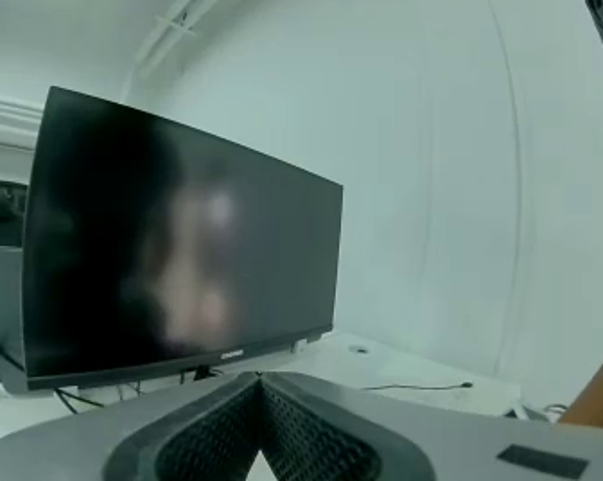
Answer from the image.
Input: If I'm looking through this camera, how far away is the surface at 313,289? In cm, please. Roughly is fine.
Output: ~59 cm.
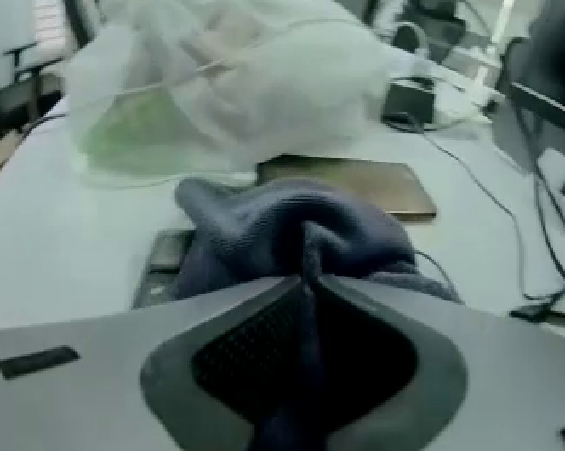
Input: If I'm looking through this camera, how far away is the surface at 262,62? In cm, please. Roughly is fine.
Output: ~18 cm.
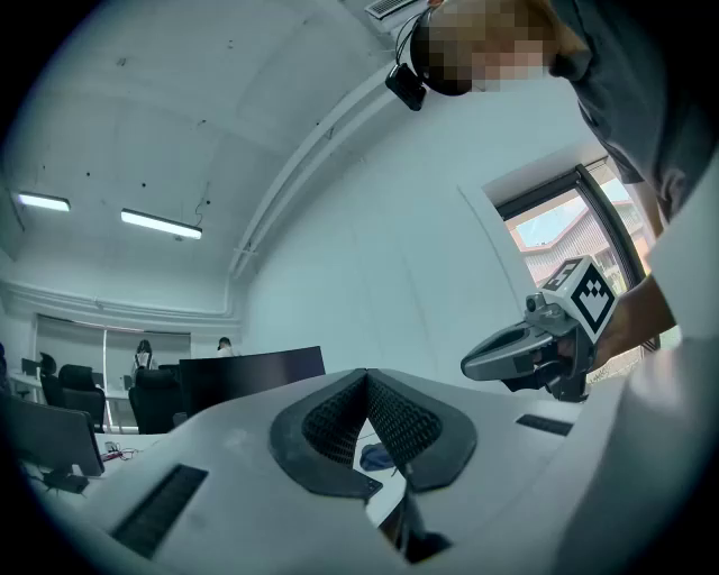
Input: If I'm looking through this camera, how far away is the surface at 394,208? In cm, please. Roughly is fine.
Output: ~109 cm.
